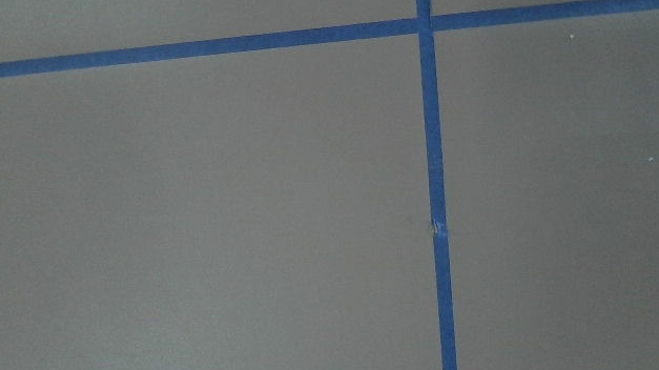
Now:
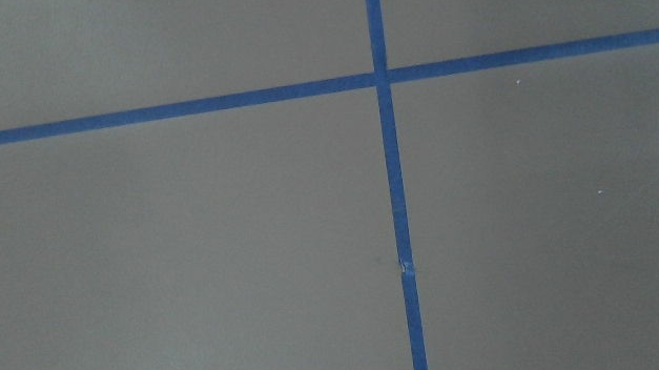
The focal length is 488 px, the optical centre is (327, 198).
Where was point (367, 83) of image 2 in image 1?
[409, 29]
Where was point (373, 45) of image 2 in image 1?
out of view
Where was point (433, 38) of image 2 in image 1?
out of view
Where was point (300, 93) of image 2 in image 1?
[337, 36]
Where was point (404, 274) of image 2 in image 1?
[436, 235]
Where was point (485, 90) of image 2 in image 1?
[535, 44]
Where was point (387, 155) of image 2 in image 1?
[426, 108]
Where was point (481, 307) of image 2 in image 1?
[514, 274]
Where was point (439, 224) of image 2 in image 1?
[476, 184]
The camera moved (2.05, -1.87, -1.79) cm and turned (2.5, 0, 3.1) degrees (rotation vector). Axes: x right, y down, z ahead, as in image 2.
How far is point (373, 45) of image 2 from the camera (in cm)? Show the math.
In image 1: out of view, so can't triangulate
Estimated depth ≈ 34.5 cm
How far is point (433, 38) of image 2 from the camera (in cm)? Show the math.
In image 1: out of view, so can't triangulate
Estimated depth ≈ 34.2 cm
